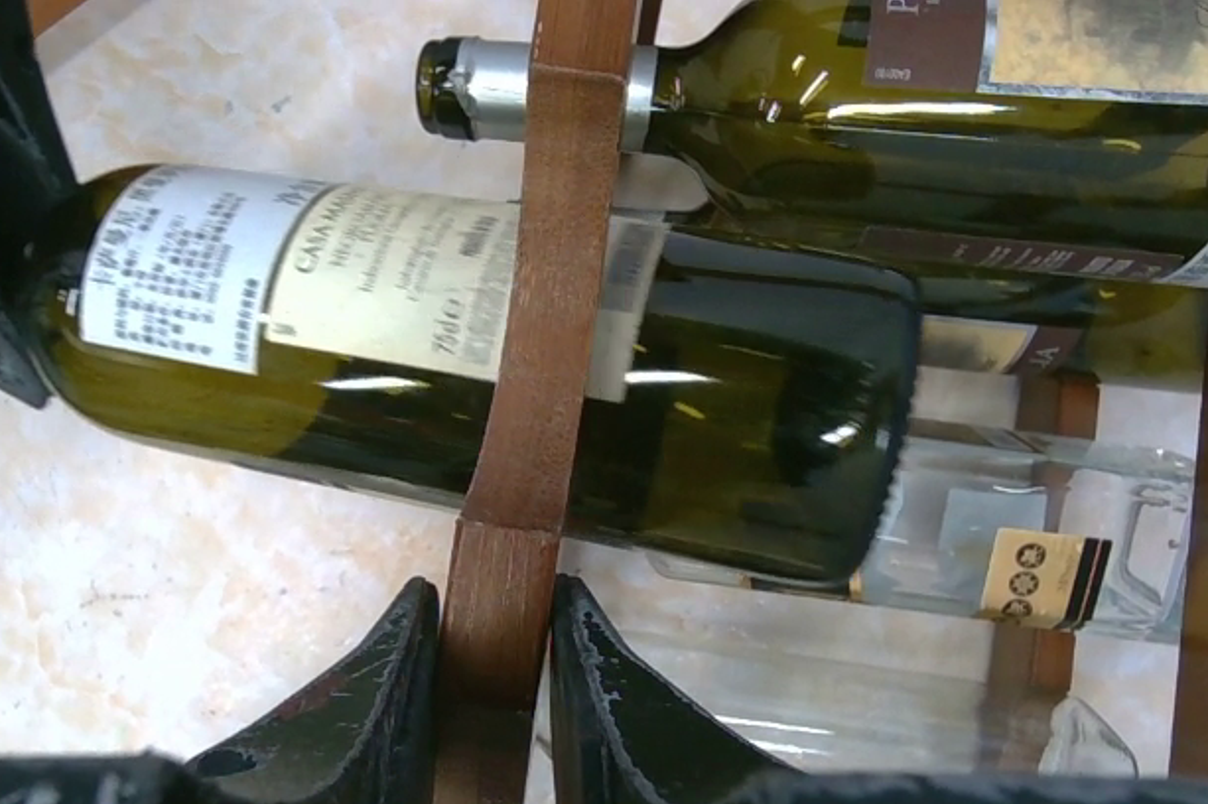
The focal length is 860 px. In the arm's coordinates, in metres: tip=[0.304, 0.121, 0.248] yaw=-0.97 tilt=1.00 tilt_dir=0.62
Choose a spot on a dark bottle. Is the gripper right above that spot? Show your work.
Dark bottle: pixel (948, 87)
Going straight down, the gripper lands at: (500, 594)
Error right in the picture ≈ 0.110 m
Error up in the picture ≈ 0.126 m
Picture right, in the arm's axes = (cos(yaw), sin(yaw)) = (cos(-0.97), sin(-0.97)) = (0.565, -0.825)
Picture up, in the arm's axes = (-sin(yaw), cos(yaw)) = (0.825, 0.565)
Move = error right × picture right + error up × picture up = 0.110 × (0.565, -0.825) + 0.126 × (0.825, 0.565) = (0.166, -0.020) m
Goal = tip + move = (0.304, 0.121) + (0.166, -0.020) = (0.470, 0.101) m
Length of the move = √(0.166² + (-0.020)²) = 0.167 m
Lined up (within 0.02 m)? 0.167 ≥ 0.02, so no
